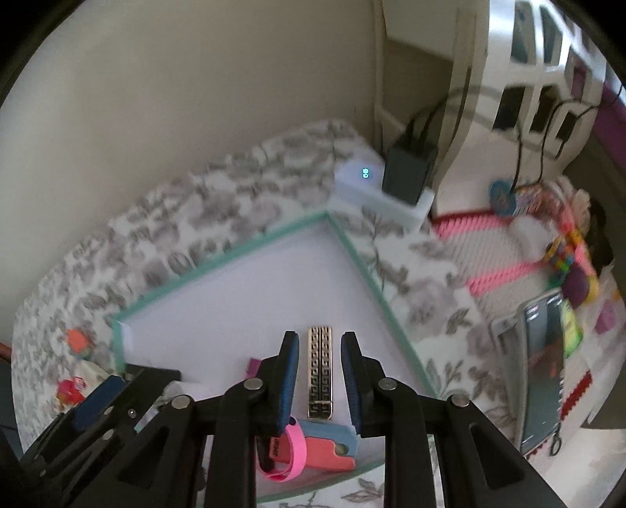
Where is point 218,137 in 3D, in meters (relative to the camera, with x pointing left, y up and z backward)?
(0.179, 0.250, -0.356)

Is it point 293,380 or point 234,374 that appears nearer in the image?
point 293,380

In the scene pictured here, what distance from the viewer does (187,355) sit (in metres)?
0.216

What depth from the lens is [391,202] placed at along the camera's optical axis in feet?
0.788

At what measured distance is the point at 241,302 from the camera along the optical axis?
235mm

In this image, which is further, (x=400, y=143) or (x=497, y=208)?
(x=497, y=208)

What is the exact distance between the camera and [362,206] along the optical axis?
0.896ft

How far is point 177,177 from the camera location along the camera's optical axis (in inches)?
13.83

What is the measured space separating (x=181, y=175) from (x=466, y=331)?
1.563 feet

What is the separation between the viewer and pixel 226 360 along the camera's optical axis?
21.1 centimetres

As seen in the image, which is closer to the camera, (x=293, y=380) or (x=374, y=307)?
(x=293, y=380)

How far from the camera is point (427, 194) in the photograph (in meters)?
0.239

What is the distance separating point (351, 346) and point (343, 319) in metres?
0.118

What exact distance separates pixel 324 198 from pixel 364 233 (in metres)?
0.070

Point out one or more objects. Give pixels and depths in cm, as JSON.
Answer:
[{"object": "gold patterned case", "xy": [321, 373], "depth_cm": 18.4}]

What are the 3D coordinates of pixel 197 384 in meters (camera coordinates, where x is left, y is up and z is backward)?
(0.120, -0.109, -0.202)

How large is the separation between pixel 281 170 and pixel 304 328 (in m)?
0.224

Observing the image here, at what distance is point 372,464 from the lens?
0.148m
